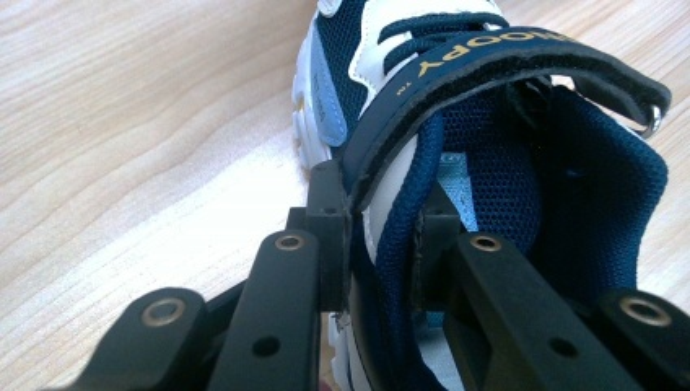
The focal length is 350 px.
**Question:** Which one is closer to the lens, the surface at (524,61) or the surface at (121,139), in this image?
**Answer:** The surface at (524,61).

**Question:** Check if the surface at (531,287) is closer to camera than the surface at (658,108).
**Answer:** Yep.

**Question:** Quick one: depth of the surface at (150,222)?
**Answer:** 16.1 cm.

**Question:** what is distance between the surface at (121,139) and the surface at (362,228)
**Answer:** 13.9 cm.

